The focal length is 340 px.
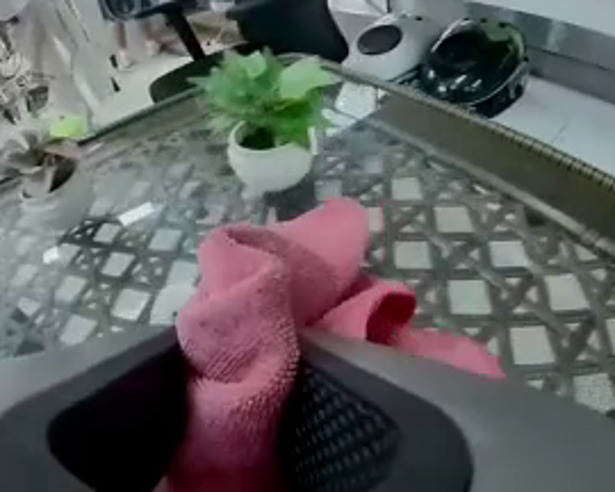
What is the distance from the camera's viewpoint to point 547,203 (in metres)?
0.228

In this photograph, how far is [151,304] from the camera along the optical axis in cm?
21.3

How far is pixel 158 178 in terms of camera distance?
30.0 cm

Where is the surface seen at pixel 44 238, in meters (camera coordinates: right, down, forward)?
(-0.236, 0.004, 0.257)

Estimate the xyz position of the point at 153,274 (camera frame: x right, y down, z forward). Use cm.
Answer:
(-10.7, 2.4, 23.0)

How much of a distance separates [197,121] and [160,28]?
3904mm

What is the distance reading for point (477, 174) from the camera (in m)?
0.257

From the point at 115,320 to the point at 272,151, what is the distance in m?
0.153

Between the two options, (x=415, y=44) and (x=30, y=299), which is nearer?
(x=30, y=299)

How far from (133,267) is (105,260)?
0.028 meters

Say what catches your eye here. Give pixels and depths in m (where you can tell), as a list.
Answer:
- green potted plant (274, 117): 0.193 m
- lattice desk (575, 272)
- pink cloth (267, 288)

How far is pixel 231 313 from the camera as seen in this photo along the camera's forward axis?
8.7 cm

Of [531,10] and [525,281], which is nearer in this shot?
[525,281]

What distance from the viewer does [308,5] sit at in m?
0.845

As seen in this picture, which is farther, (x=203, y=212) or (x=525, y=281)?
(x=203, y=212)

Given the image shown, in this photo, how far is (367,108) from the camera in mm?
334

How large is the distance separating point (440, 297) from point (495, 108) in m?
1.133

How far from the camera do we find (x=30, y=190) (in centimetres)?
18.5
